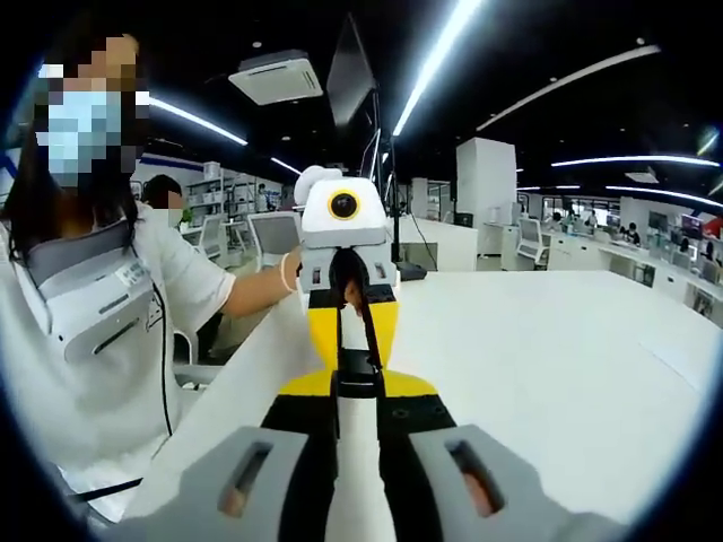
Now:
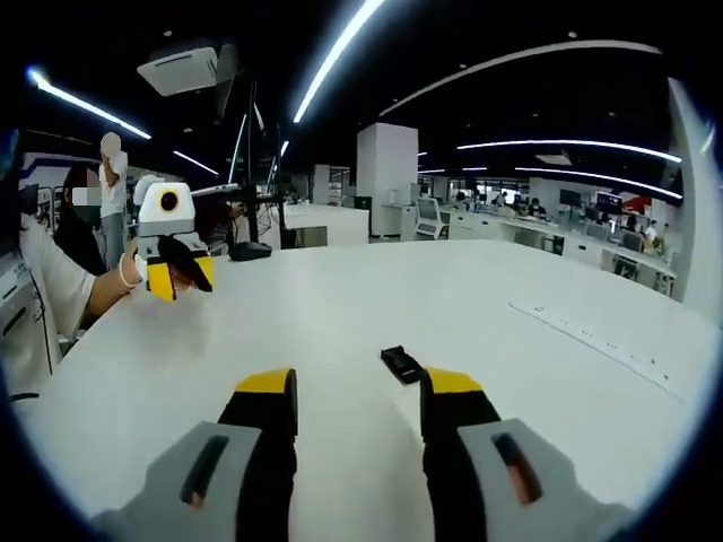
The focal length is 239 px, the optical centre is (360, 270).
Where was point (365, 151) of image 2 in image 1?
[464, 167]
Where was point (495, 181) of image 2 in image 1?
[587, 200]
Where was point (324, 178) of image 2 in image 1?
[422, 192]
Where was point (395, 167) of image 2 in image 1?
[495, 184]
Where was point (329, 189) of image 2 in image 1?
[427, 203]
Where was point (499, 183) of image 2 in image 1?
[591, 202]
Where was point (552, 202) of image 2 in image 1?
[642, 225]
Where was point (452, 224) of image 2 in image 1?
[552, 247]
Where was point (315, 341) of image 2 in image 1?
[530, 371]
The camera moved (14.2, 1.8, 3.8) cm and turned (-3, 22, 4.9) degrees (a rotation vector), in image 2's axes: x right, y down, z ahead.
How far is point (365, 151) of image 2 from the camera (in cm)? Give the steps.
Match in image 1: (464, 167)
Lens distortion: too large to triangulate
Estimated depth ≈ 524.8 cm
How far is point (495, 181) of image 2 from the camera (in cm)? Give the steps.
Match in image 1: (587, 200)
Lens distortion: too large to triangulate
Estimated depth ≈ 444.4 cm
